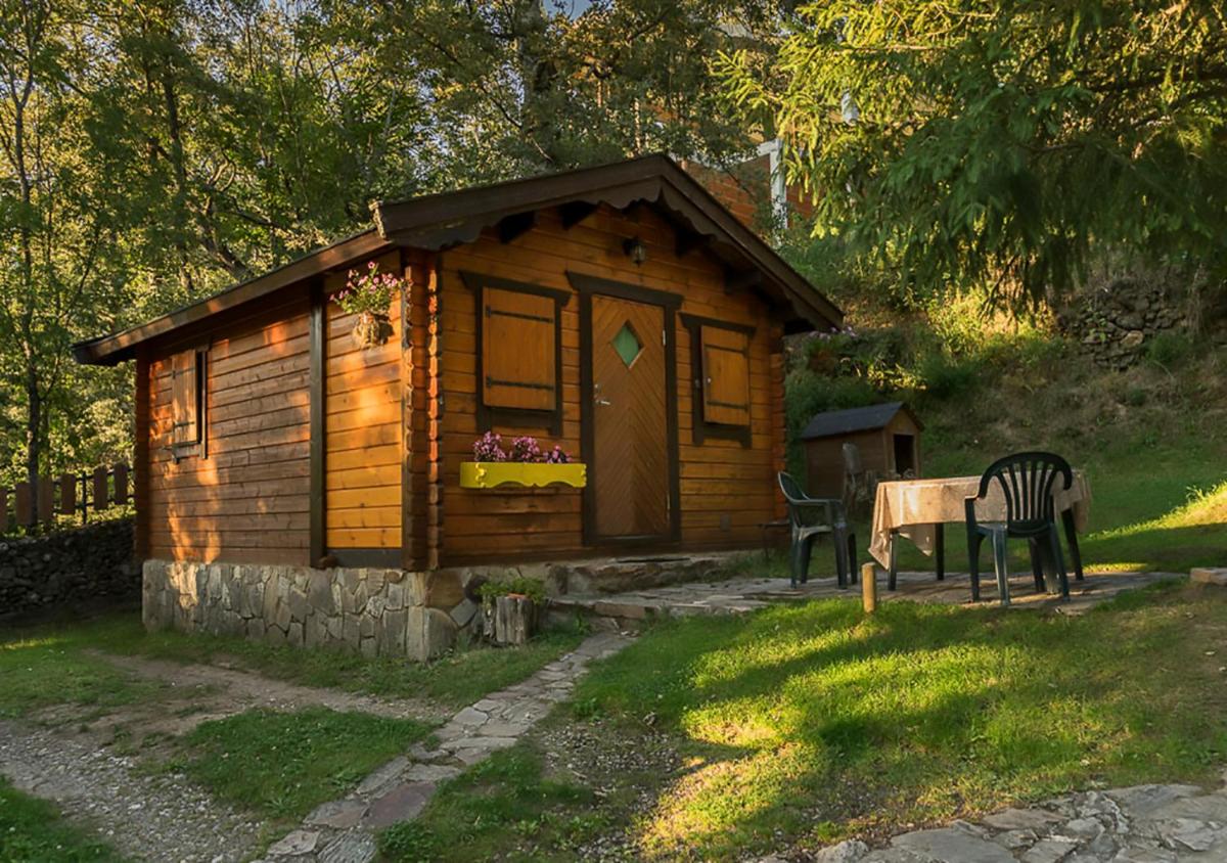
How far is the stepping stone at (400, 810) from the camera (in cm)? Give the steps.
Edge pixels: (364, 817), (436, 790)
Physical size ≈ 32.3 cm
Size in the image = √((436 - 364)² + (817 - 790)²) = 77 px
Focal length ≈ 920 px
Distance = focal length · physical size / size in the image = 920 · 32.3 / 77 = 385.9 cm
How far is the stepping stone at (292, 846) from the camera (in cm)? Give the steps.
Edge pixels: (265, 859), (319, 831)
Physical size ≈ 24.5 cm
Size in the image = √((319 - 265)² + (859 - 831)²) = 61 px
Distance = focal length · physical size / size in the image = 920 · 24.5 / 61 = 369.5 cm
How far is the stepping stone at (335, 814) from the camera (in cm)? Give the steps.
Edge pixels: (309, 814), (364, 814)
Physical size ≈ 23.5 cm
Size in the image = 364 - 309 = 55 px
Distance = focal length · physical size / size in the image = 920 · 23.5 / 55 = 393.1 cm
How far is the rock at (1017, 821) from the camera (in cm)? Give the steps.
Edge pixels: (981, 821), (1063, 817)
Physical size ≈ 29.5 cm
Size in the image = √((1063 - 981)² + (821 - 817)²) = 82 px
Distance = focal length · physical size / size in the image = 920 · 29.5 / 82 = 331.0 cm
